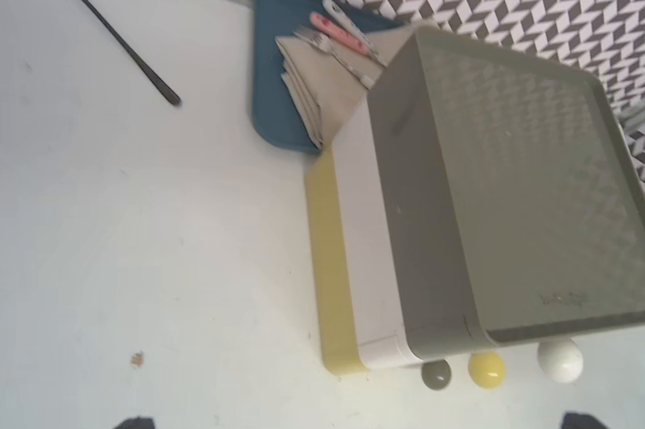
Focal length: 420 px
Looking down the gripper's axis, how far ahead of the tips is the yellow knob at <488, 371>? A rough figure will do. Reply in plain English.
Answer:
The forward distance from the fingertips along the gripper's axis to the yellow knob at <488, 371> is 18 cm.
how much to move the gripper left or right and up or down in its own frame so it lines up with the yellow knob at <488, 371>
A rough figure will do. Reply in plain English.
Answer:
To line the gripper up with the yellow knob at <488, 371> in its own frame, it should move 12 cm right and 19 cm down.
